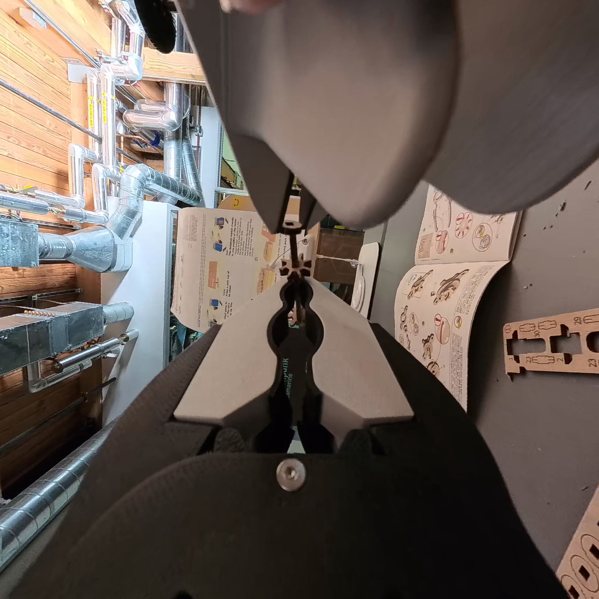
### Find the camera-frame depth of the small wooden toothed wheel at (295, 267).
Roughly 4.7in from the viewpoint.

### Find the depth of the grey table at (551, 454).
Roughly 5.0in from the viewpoint.

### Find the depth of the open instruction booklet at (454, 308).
Roughly 7.6in from the viewpoint.

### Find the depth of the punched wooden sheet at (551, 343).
Roughly 5.1in from the viewpoint.

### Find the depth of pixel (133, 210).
Roughly 102.1in from the viewpoint.

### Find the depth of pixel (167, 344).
Roughly 120.8in from the viewpoint.

